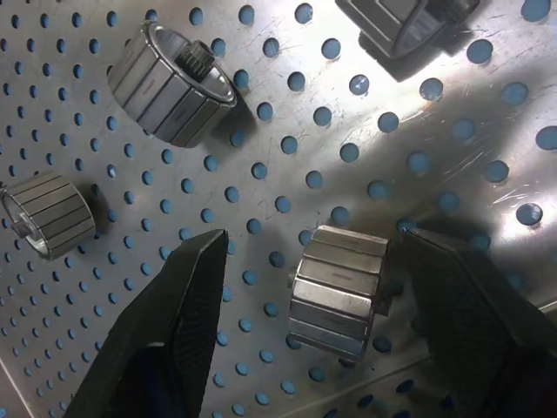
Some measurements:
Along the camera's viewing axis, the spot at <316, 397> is 13.3 cm out.
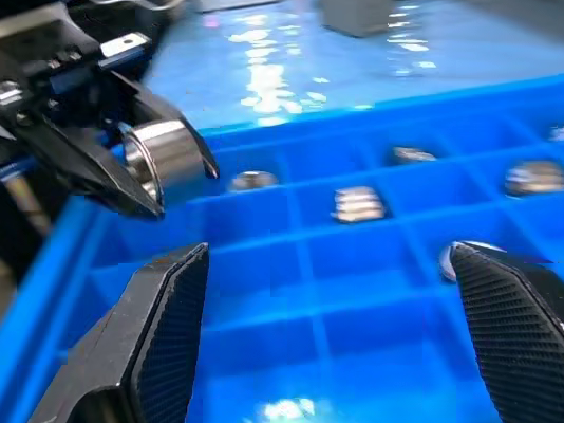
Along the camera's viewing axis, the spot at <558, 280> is 7.6 cm out.
